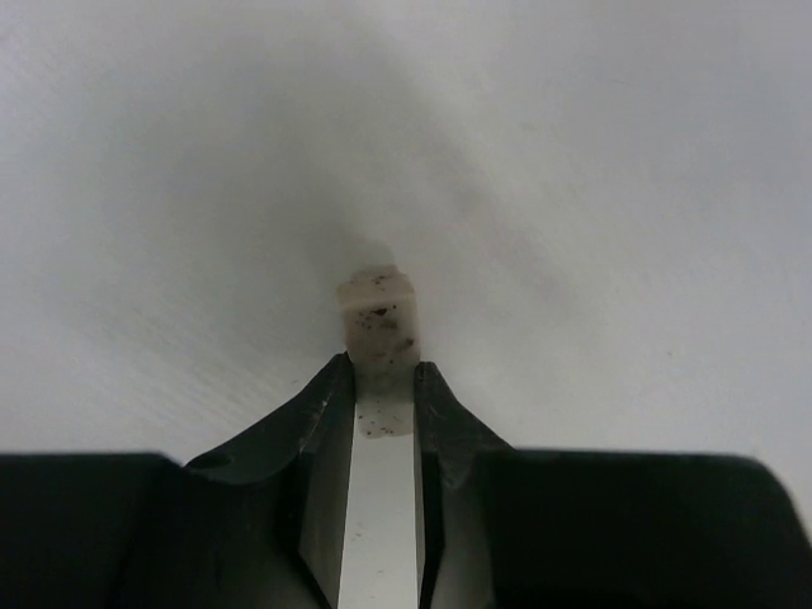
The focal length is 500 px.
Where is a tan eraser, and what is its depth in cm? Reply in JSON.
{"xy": [378, 310], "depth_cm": 12.8}
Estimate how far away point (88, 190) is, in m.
0.115
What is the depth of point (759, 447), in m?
0.238
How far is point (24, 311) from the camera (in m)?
0.129
